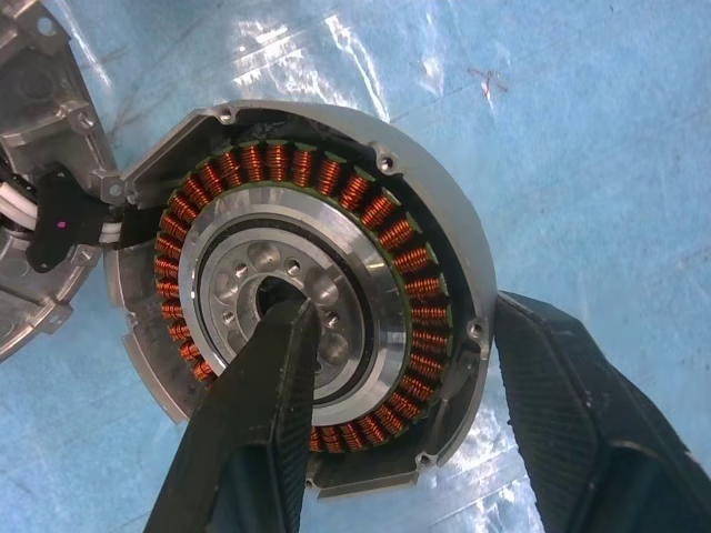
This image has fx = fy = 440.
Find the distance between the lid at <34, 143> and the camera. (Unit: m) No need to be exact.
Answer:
Its depth is about 0.10 m.
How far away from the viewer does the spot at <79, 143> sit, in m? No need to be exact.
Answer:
Roughly 0.11 m.
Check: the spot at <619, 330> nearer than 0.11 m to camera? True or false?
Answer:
false
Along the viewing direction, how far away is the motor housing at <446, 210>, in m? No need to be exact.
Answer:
That's 0.09 m.
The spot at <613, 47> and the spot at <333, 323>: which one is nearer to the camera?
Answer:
The spot at <333, 323>.
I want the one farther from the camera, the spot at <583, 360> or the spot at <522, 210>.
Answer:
The spot at <522, 210> sits farther back.
